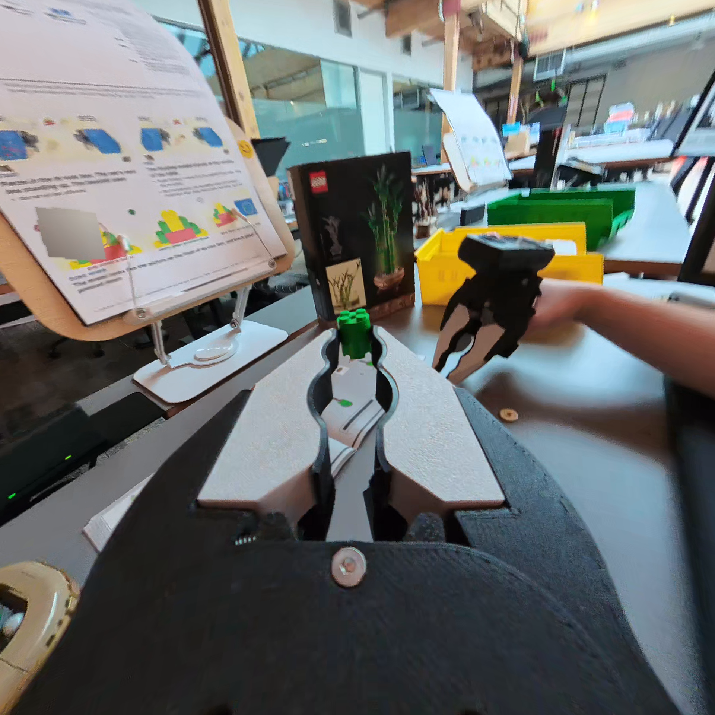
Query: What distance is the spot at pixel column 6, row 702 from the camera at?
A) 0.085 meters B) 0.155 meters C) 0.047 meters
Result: B
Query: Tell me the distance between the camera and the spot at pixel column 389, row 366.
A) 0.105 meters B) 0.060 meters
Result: A
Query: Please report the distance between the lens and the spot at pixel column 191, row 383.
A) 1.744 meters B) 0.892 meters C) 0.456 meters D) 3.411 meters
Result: C
